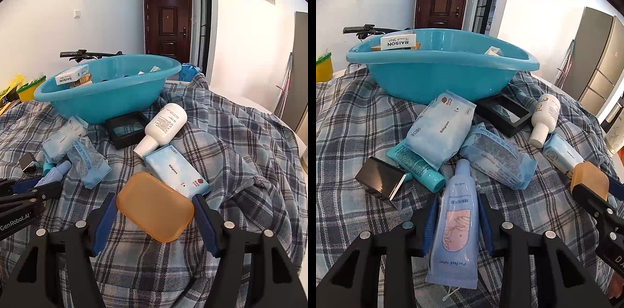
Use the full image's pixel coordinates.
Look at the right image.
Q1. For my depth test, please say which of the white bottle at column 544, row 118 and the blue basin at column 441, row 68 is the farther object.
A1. the white bottle

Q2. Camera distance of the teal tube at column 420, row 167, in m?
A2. 0.13 m

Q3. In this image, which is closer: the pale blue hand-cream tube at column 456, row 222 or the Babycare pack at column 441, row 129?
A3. the pale blue hand-cream tube

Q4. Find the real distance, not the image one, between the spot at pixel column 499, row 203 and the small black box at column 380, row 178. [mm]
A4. 111 mm

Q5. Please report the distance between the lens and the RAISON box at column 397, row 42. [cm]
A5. 15 cm

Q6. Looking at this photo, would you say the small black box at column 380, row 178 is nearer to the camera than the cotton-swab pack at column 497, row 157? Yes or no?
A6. yes

